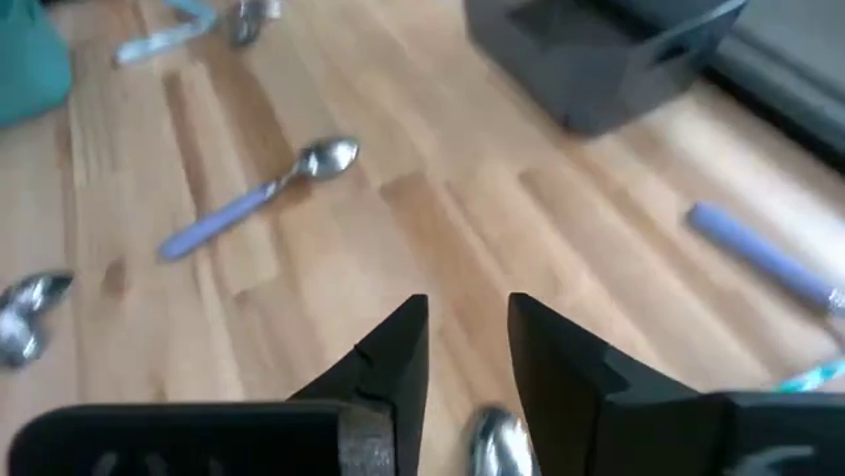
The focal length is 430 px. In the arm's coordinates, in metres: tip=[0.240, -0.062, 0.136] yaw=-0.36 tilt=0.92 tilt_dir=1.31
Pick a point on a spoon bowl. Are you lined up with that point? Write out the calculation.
Spoon bowl: at (499, 443)
Where the gripper would land, going straight down: (482, 418)
Error right in the picture ≈ 0.008 m
Error up in the picture ≈ -0.013 m
Picture right, in the arm's axes = (cos(yaw), sin(yaw)) = (cos(-0.36), sin(-0.36)) = (0.936, -0.352)
Picture up, in the arm's axes = (-sin(yaw), cos(yaw)) = (0.352, 0.936)
Move = error right · picture right + error up · picture up = 0.008 · (0.936, -0.352) + (-0.013) · (0.352, 0.936) = (0.003, -0.015) m
Goal = tip + move = (0.240, -0.062) + (0.003, -0.015) = (0.243, -0.077) m
Length of the move = √(0.003² + (-0.015)²) = 0.015 m
Lined up (within 0.02 m)? 0.015 < 0.02, so yes
